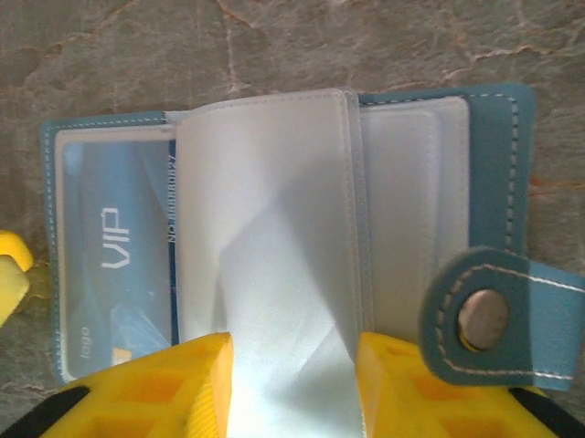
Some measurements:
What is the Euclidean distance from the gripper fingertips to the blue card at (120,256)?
67 mm
